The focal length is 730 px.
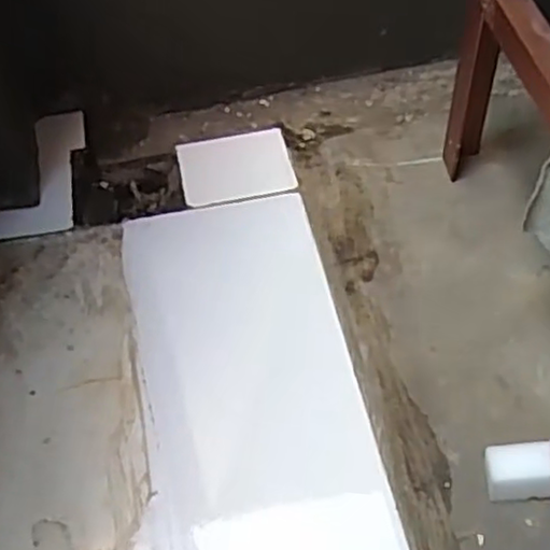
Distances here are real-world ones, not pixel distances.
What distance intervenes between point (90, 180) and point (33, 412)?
0.957ft

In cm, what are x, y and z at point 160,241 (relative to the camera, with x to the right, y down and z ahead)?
(-16.8, -4.9, 107.3)

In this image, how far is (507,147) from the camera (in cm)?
76.8

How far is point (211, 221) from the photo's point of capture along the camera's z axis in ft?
3.598

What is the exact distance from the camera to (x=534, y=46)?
0.541m

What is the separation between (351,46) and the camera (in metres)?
0.924

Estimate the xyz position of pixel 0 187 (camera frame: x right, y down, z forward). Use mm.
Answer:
(-268, -85, 713)

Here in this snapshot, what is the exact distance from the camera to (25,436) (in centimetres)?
59.7

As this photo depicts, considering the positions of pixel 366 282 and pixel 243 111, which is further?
pixel 243 111

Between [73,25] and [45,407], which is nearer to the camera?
[45,407]

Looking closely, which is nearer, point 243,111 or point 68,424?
point 68,424

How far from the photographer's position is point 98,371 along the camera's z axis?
632 mm

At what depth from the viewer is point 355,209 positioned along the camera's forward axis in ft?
2.397

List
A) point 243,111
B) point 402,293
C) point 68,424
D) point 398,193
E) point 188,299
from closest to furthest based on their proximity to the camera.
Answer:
point 68,424 < point 402,293 < point 398,193 < point 243,111 < point 188,299

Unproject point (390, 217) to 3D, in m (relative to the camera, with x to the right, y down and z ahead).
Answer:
(0.115, -0.057, 0.724)

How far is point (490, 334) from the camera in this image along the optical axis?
630 millimetres

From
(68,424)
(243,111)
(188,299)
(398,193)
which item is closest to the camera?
(68,424)

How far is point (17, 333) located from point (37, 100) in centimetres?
26.8

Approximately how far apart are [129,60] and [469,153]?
393 mm

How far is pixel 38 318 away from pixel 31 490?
16.1cm

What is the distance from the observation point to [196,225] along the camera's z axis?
3.570ft

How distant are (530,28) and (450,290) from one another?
0.764ft

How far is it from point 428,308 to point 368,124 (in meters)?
0.262
